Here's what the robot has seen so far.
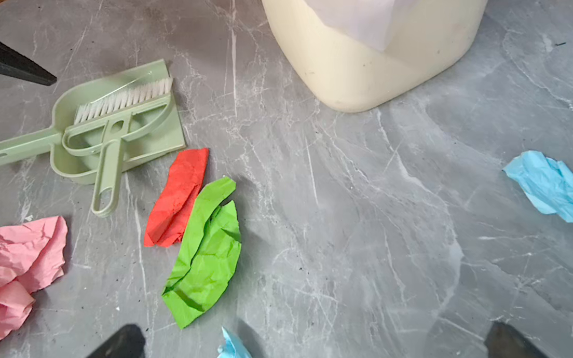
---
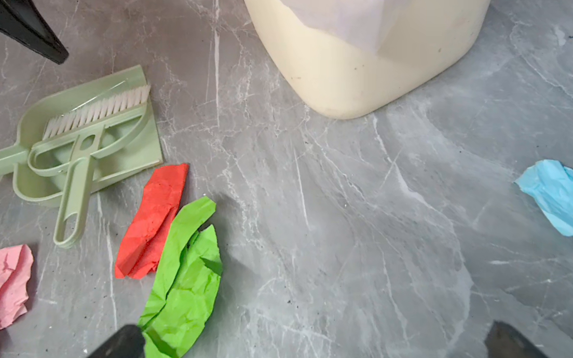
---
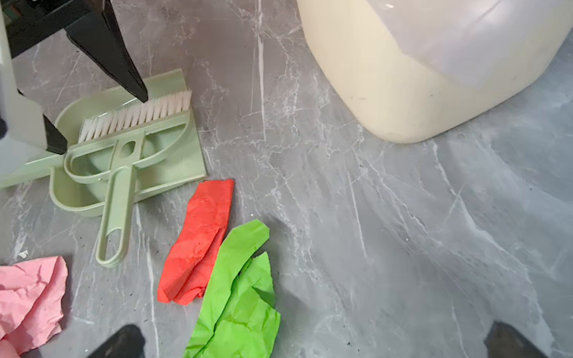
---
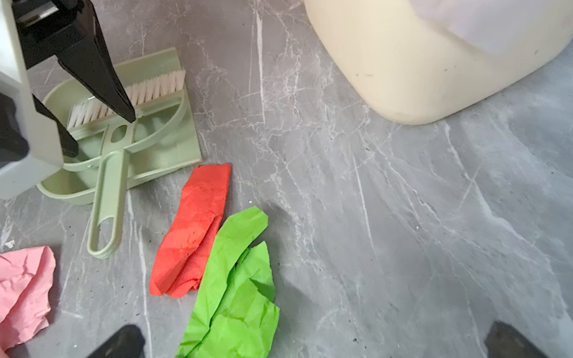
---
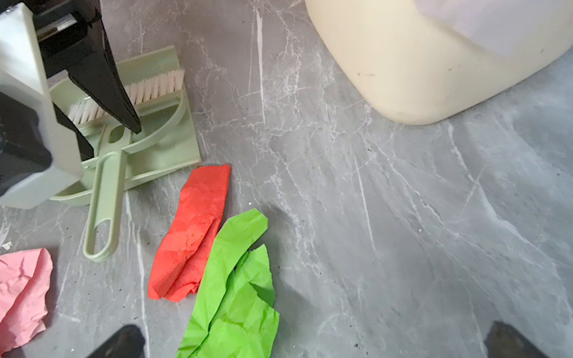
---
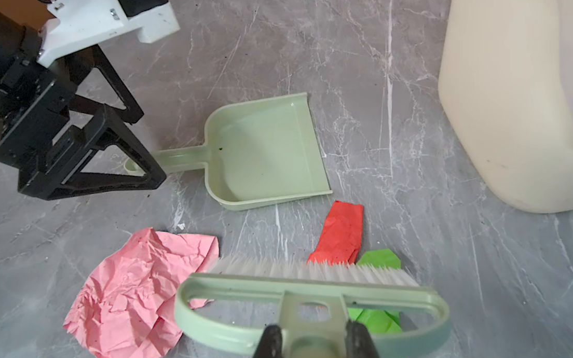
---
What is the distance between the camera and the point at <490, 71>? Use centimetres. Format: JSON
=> {"value_cm": 24.3}
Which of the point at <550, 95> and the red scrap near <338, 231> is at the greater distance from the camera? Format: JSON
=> {"value": "red scrap near <338, 231>"}
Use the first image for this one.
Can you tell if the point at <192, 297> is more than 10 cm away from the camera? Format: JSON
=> {"value": true}
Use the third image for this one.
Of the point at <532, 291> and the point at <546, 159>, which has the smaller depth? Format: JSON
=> {"value": "point at <532, 291>"}
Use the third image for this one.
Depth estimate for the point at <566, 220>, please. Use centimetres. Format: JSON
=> {"value_cm": 22.5}
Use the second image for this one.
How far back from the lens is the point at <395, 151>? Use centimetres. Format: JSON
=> {"value_cm": 27.1}
